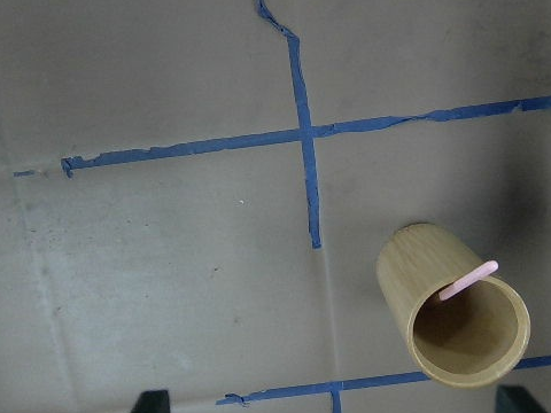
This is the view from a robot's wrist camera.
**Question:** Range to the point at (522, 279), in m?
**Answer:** around 0.467 metres

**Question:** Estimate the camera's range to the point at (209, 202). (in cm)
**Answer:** around 45.8 centimetres

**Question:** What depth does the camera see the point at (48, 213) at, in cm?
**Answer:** around 46.4 centimetres

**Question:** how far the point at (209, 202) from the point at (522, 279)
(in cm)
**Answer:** around 28.7 centimetres

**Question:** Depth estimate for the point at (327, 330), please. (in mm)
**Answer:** around 484 millimetres

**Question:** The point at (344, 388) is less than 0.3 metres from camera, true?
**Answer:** nope

